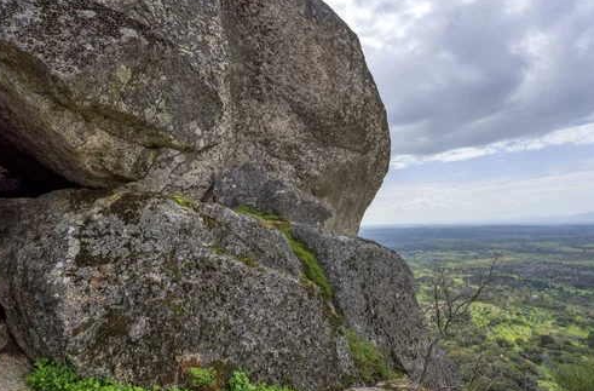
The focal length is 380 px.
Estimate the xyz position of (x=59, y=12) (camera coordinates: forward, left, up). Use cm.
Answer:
(884, 562, 433)

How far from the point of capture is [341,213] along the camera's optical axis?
914 inches

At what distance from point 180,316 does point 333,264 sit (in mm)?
6237

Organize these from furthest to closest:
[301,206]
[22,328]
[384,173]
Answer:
1. [384,173]
2. [301,206]
3. [22,328]

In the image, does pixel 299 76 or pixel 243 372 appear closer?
pixel 243 372

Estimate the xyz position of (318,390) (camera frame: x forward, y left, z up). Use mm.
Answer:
(10372, -581, -5233)

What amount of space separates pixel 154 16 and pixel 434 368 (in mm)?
16728

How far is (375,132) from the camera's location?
863 inches

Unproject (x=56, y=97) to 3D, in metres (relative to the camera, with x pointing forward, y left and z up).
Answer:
(9.10, 5.84, 2.38)

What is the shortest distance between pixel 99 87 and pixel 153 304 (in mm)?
5463

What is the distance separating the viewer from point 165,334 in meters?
8.81

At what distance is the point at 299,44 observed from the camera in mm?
17895

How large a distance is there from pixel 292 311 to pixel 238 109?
1008cm

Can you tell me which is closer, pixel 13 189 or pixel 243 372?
pixel 243 372

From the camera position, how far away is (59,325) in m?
8.08

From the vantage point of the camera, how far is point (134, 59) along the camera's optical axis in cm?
985

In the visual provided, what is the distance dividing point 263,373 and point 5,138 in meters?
10.4

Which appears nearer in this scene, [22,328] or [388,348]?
[22,328]

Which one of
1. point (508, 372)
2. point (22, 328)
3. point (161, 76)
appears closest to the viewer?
point (22, 328)

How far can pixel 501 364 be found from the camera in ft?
141

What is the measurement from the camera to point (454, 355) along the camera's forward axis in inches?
1404

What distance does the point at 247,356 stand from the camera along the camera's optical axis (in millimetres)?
9674

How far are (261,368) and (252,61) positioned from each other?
1281 cm
